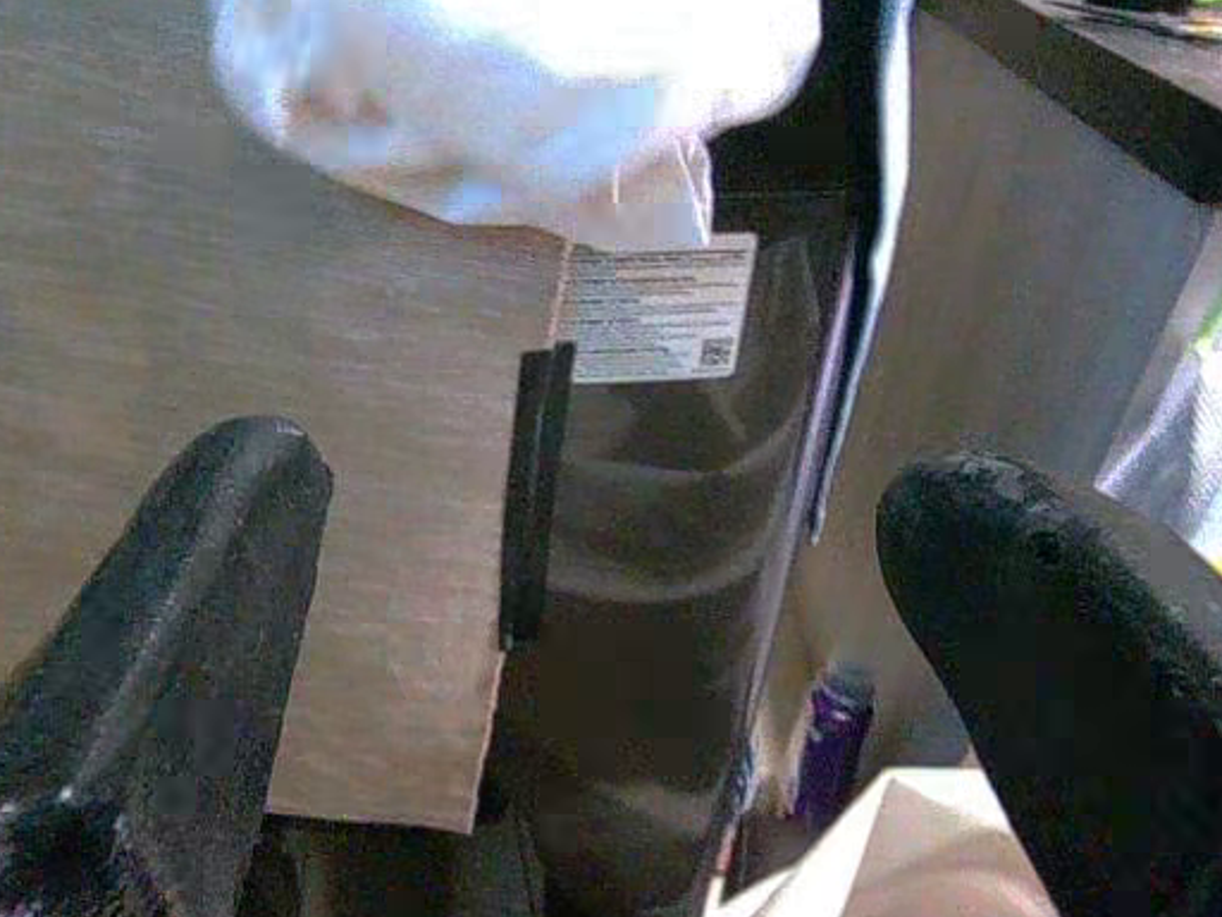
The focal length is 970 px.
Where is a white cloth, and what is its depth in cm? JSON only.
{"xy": [516, 25], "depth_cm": 21.4}
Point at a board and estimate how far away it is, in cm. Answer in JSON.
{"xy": [110, 335], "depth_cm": 30.0}
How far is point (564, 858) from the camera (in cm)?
52.2
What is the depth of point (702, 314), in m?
0.310
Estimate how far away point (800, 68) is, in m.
0.255
